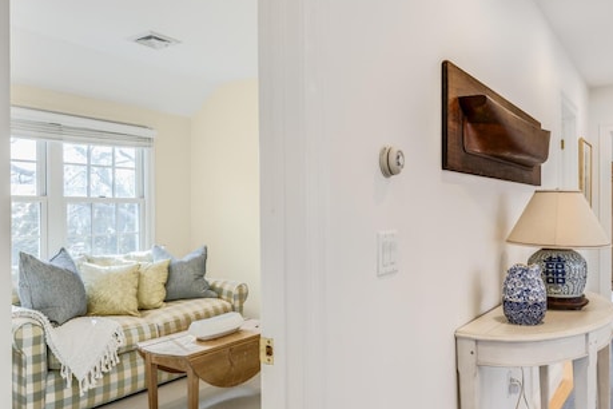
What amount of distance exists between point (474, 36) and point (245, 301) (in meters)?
3.10

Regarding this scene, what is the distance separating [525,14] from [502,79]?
0.64 metres

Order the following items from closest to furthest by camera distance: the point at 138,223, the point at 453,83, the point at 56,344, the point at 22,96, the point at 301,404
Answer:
the point at 301,404 → the point at 453,83 → the point at 56,344 → the point at 22,96 → the point at 138,223

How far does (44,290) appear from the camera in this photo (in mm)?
3228

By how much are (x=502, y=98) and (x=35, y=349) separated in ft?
8.97

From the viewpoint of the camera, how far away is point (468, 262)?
6.47 ft

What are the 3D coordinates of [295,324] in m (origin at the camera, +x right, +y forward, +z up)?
(-0.02, 1.07, -0.25)

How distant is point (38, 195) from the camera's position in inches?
158

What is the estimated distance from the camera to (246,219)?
4734mm

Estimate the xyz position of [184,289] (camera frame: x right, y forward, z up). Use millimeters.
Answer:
(-982, 4153, -687)

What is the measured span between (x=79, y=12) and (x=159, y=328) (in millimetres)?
2082

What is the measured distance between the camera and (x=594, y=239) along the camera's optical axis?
84.2 inches

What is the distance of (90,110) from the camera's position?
429 centimetres

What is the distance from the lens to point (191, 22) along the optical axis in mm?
3342

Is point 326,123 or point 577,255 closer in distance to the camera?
point 326,123

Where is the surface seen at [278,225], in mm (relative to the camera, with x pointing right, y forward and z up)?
(-59, 1089, -44)

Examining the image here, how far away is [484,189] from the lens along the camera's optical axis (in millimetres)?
2148

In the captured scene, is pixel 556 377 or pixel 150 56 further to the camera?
pixel 150 56

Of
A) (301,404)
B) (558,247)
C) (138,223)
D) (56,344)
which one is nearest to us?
(301,404)

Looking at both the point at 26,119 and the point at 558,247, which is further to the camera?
the point at 26,119

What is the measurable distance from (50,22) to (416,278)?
3.00 metres

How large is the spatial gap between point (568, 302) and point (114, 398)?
8.81ft

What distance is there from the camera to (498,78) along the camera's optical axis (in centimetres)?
230
